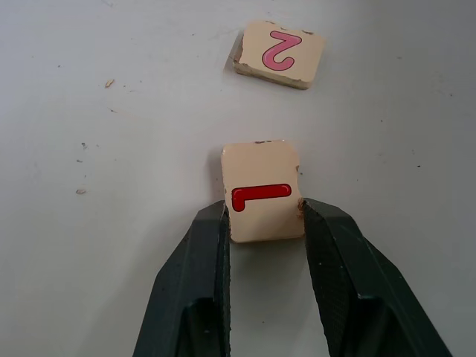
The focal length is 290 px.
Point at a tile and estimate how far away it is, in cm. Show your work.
Pixel: (260, 169)
Opposite edges: (258, 142), (266, 239)
Span in pixels = √((266 − 258)² + (239 − 142)²) = 97 px
True span ≈ 3.3 cm
Depth = focal length × true span / span in pixels = 290 × 3.3 / 97 = 9.9 cm
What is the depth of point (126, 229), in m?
0.10
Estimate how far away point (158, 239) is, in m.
0.10
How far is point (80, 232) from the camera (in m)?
0.10
